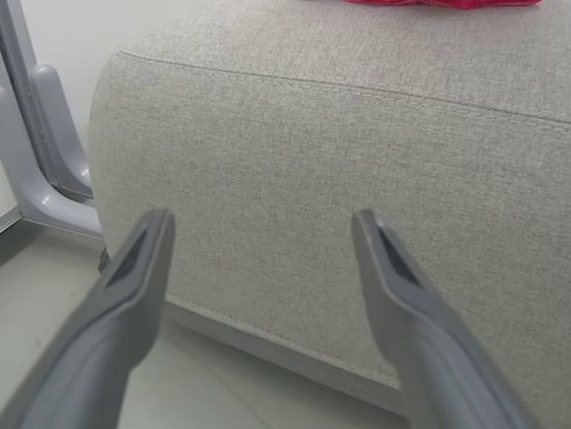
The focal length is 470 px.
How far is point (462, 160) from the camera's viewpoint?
253 mm

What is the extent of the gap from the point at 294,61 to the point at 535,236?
17.6 cm

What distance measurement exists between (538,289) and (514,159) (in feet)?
0.246

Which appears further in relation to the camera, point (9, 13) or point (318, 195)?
point (9, 13)

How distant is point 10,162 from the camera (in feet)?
1.919

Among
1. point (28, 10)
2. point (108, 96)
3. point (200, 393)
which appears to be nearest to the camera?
point (108, 96)

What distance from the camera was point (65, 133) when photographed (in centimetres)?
65.0

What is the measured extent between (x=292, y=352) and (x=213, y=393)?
0.131 metres

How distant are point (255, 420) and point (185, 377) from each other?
0.091 meters

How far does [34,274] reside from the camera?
2.063 ft

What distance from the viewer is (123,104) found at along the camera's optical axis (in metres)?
0.351

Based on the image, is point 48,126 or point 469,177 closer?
point 469,177

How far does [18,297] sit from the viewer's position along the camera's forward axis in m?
0.595

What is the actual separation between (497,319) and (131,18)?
69.3 centimetres

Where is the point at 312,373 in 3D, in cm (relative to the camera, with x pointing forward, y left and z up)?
(42.9, -2.5, -14.4)

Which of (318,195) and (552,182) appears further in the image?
(318,195)

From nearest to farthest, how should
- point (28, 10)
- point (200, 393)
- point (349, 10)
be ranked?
point (349, 10), point (200, 393), point (28, 10)

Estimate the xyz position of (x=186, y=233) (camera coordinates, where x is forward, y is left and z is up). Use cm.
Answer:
(36.6, 7.7, -1.5)

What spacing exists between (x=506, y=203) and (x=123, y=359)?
0.226m

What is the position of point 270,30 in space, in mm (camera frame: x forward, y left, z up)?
(321, 10, 130)

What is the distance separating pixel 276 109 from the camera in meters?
0.292

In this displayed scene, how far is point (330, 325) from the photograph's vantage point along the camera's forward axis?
349mm

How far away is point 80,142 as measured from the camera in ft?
2.208
